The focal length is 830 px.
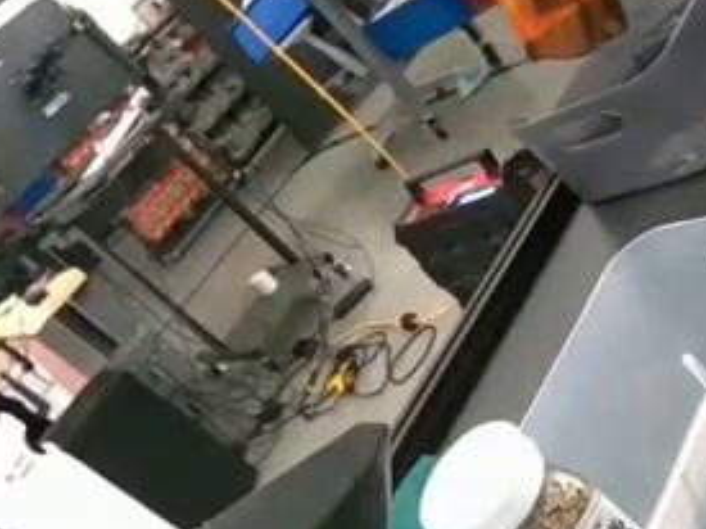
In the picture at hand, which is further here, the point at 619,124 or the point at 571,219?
the point at 571,219

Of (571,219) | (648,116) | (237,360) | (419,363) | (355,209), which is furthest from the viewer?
(355,209)

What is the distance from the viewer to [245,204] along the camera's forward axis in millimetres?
3749

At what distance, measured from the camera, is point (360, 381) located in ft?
9.32

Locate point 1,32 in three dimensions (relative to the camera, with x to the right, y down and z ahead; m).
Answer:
(-1.248, -0.834, 3.281)

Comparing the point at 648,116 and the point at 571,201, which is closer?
the point at 648,116

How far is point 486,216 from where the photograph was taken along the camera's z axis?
2.13m

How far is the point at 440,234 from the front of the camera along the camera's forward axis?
7.513 feet

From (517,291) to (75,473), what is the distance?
3.130ft

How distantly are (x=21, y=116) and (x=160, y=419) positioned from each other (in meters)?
1.30

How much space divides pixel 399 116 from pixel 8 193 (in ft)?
6.82

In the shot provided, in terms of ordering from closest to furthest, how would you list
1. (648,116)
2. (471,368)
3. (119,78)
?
(648,116) < (471,368) < (119,78)

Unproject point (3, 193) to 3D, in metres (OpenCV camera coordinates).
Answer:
(-1.281, -0.257, 3.360)

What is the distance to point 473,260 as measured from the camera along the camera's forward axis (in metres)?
2.30

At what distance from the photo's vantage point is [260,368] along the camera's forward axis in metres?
3.55

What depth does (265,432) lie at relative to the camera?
3.15 metres

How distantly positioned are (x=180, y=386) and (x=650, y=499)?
2914 mm

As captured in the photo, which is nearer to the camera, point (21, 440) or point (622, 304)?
point (622, 304)

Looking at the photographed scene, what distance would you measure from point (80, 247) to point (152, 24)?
86.02 inches

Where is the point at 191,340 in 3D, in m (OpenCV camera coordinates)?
(-0.663, 0.325, 3.647)

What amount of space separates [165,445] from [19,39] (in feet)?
5.29

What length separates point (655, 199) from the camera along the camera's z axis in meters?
0.53

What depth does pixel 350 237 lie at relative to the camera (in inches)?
157.13
